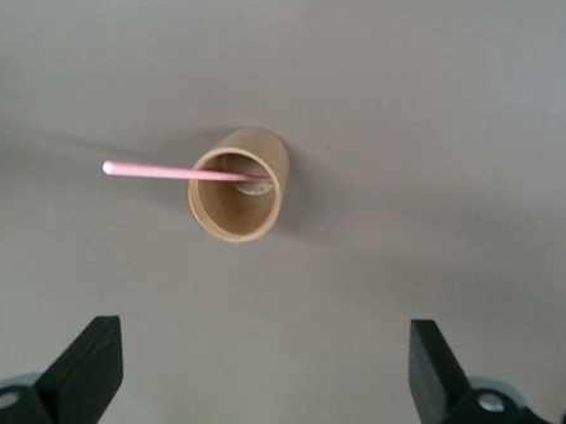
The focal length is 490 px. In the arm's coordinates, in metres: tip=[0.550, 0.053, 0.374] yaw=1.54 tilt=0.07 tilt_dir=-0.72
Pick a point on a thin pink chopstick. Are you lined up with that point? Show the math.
Thin pink chopstick: at (128, 169)
Where the gripper would land: (304, 148)
Offset right in the image ≈ -0.116 m
Offset up in the image ≈ 0.018 m (as if seen from straight overhead; perspective puts the point's pixel below the landing spot)
Image right, in the arm's axes = (cos(yaw), sin(yaw)) = (cos(1.54), sin(1.54)) = (0.031, 1.000)
Image up, in the arm's axes = (-sin(yaw), cos(yaw)) = (-1.000, 0.031)
Move = offset right · image right + offset up · image up = -0.116 · (0.031, 1.000) + 0.018 · (-1.000, 0.031) = (-0.022, -0.115) m
Target = tip + move = (0.550, 0.053) + (-0.022, -0.115) = (0.528, -0.062) m
Distance to move = √((-0.022)² + (-0.115)²) = 0.117 m
Lined up (within 0.02 m)? 0.117 ≥ 0.02, so no
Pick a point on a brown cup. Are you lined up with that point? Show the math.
Brown cup: at (236, 212)
Where the gripper would land: (304, 148)
Offset right in the image ≈ -0.064 m
Offset up in the image ≈ -0.051 m
Image right, in the arm's axes = (cos(yaw), sin(yaw)) = (cos(1.54), sin(1.54)) = (0.031, 1.000)
Image up, in the arm's axes = (-sin(yaw), cos(yaw)) = (-1.000, 0.031)
Move = offset right · image right + offset up · image up = -0.064 · (0.031, 1.000) + (-0.051) · (-1.000, 0.031) = (0.049, -0.066) m
Target = tip + move = (0.550, 0.053) + (0.049, -0.066) = (0.599, -0.013) m
Distance to move = √(0.049² + (-0.066)²) = 0.082 m
Lined up (within 0.02 m)? 0.082 ≥ 0.02, so no
